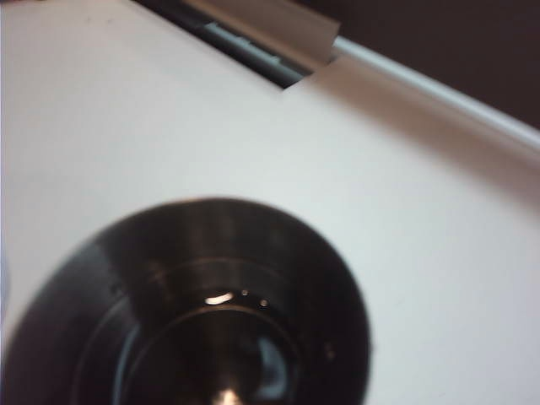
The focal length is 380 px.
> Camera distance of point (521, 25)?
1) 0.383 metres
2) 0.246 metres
1)
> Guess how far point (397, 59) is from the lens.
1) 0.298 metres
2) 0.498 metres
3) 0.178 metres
2)
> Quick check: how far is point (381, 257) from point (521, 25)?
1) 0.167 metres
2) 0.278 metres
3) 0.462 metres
2)
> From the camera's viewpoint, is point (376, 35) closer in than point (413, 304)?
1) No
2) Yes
1)
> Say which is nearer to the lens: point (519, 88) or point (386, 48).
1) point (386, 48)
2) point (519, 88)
2)
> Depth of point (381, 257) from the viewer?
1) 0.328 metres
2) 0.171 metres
1)
